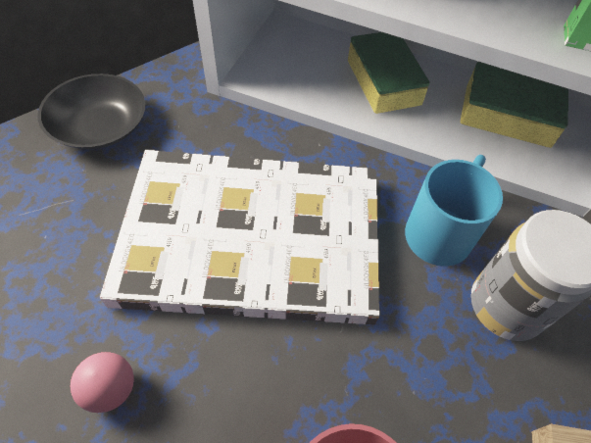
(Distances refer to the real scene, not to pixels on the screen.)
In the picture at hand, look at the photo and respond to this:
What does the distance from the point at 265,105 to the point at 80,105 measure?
0.196 metres

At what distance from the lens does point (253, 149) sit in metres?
0.528

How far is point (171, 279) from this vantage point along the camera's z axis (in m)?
0.423

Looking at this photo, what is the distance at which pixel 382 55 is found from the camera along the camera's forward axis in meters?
0.541

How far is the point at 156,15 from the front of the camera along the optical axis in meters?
0.850

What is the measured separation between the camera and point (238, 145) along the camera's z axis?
20.88 inches

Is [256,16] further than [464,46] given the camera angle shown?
Yes

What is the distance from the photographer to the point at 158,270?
0.427 meters

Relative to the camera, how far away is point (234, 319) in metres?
0.427

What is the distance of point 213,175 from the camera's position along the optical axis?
0.482 meters

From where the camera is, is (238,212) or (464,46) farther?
(238,212)

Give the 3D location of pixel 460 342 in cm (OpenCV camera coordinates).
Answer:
(14.4, 10.6, 42.1)

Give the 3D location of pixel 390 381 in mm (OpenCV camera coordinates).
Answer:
(79, 132, 402)

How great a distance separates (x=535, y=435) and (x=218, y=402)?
9.89 inches

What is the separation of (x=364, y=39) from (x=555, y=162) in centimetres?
25.2

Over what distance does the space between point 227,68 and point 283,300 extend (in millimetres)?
289

